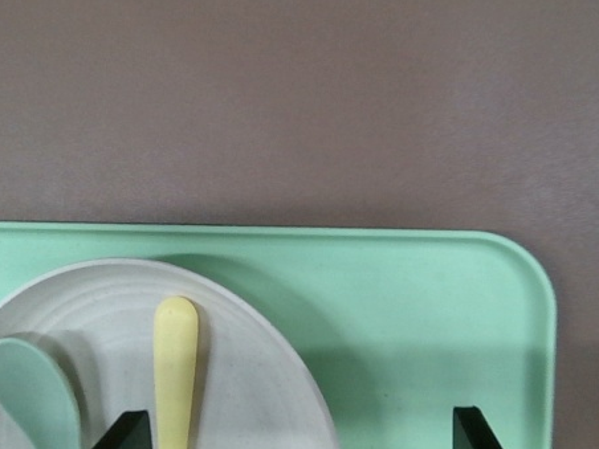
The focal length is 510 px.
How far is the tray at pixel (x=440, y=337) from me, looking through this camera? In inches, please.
8.9
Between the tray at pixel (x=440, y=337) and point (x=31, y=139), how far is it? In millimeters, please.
226
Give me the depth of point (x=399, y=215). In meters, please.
0.232
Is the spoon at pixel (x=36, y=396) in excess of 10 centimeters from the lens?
Yep.
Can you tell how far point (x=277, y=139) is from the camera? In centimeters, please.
24.4
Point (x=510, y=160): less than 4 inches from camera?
Nope.
